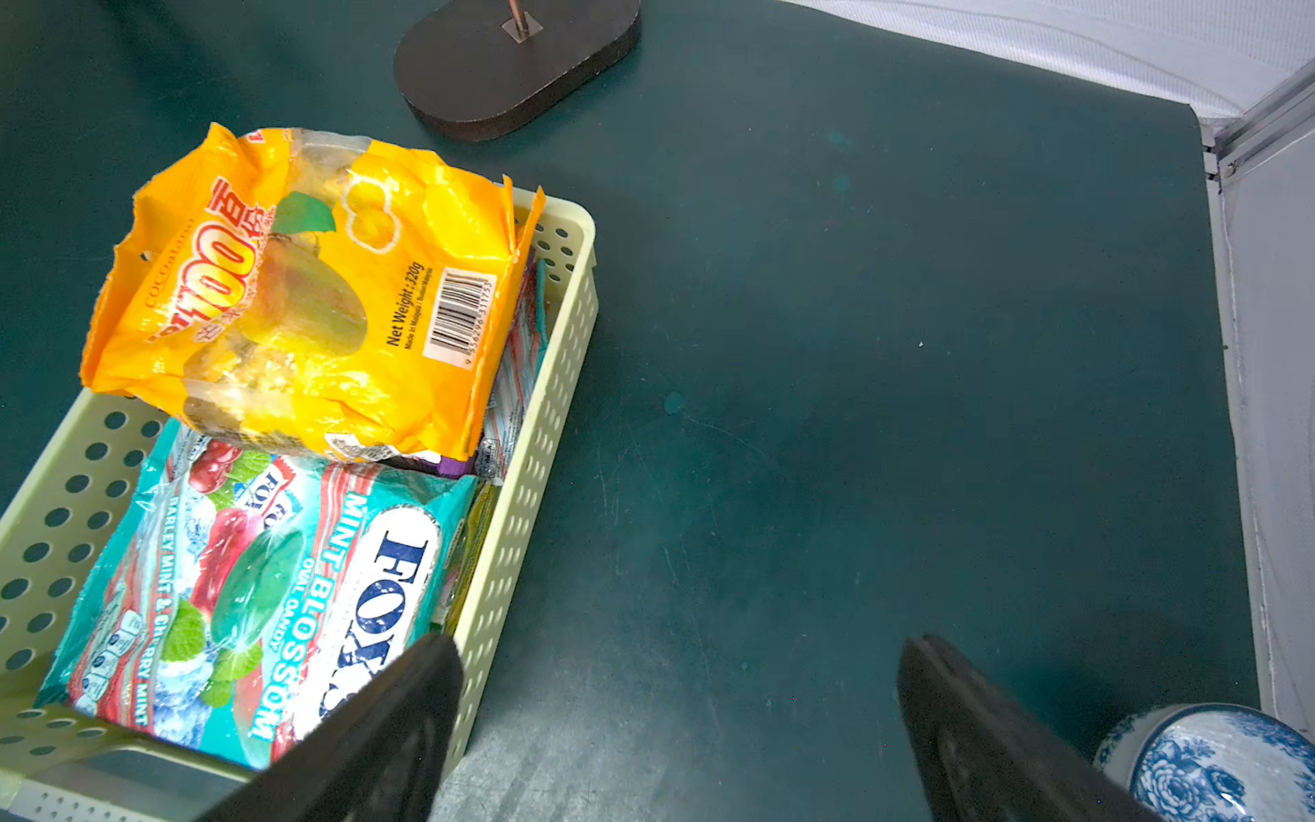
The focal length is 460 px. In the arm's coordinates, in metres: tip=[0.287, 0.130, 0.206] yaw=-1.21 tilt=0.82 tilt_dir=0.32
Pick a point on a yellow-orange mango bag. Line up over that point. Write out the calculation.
Yellow-orange mango bag: at (308, 301)
Where the gripper would land: (659, 613)
Gap right in the picture ~ -0.156 m
Gap up in the picture ~ 0.120 m
Picture right, in the arm's axes = (cos(yaw), sin(yaw)) = (cos(-1.21), sin(-1.21)) = (0.353, -0.936)
Picture up, in the arm's axes = (-sin(yaw), cos(yaw)) = (0.936, 0.353)
Move = gap right * picture right + gap up * picture up = -0.156 * (0.353, -0.936) + 0.120 * (0.936, 0.353) = (0.057, 0.188) m
Goal = tip + move = (0.287, 0.130) + (0.057, 0.188) = (0.344, 0.318) m
Distance to move = sqrt(0.057**2 + 0.188**2) = 0.196 m
Already lined up (within 0.02 m)? 0.196 >= 0.02, so no
